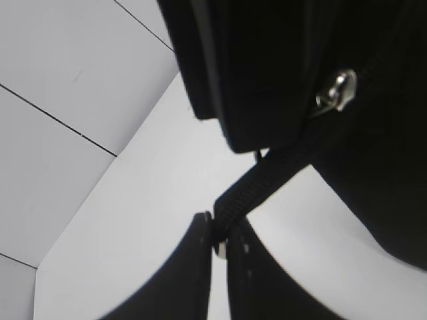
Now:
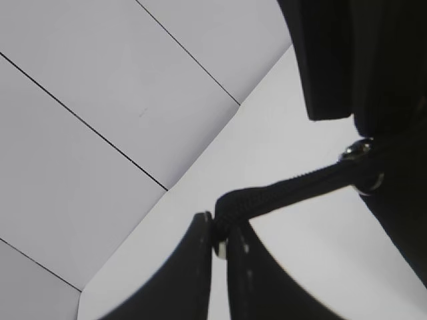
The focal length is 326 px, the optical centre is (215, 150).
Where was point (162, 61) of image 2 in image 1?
[91, 15]
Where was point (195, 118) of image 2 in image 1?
[137, 77]
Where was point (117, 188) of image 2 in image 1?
[59, 159]
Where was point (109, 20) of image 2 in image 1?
out of view
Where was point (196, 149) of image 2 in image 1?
[142, 110]
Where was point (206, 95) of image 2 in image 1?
[146, 51]
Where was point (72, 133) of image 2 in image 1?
out of view
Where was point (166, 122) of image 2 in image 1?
[105, 83]
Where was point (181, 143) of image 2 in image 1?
[124, 105]
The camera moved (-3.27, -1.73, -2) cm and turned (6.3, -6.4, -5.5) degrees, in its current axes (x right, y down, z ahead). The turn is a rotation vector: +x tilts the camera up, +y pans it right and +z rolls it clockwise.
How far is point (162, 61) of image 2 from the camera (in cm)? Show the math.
Match in image 1: (91, 15)
Lens distortion: small
Corrected for the turn = (91, 15) rotated by (-6.3, 6.4, 5.5) degrees = (146, 50)
Parallax in x = 146 - 162 = -16 px
Pixels from centre = 146 - 215 = -69 px
Depth = (focal length * move right - pixels from centre * move ahead) / parallax = (326 * (-3.27) - (-69) * (-2)) / (-16) = (-1066.02 - 138) / (-16) = -1204.02 / (-16) = 75.3 cm
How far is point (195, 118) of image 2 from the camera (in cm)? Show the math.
Match in image 1: (137, 77)
Lens distortion: small
Corrected for the turn = (137, 77) rotated by (-6.3, 6.4, 5.5) degrees = (181, 110)
Parallax in x = 181 - 195 = -14 px
Pixels from centre = 181 - 215 = -34 px
Depth = (focal length * move right - pixels from centre * move ahead) / parallax = (326 * (-3.27) - (-34) * (-2)) / (-14) = (-1066.02 - 68) / (-14) = -1134.02 / (-14) = 81.0 cm
